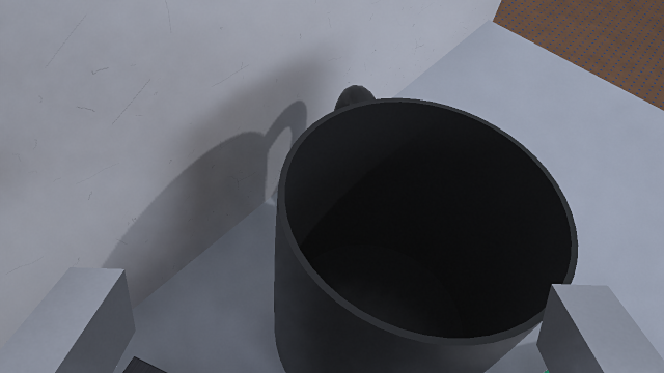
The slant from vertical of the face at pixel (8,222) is 0°.
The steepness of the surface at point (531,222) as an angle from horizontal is 89°.
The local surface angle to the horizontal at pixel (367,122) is 90°.
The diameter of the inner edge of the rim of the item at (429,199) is 8.7 centimeters.
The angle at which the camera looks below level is 50°.
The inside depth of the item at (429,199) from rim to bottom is 8.8 centimeters.
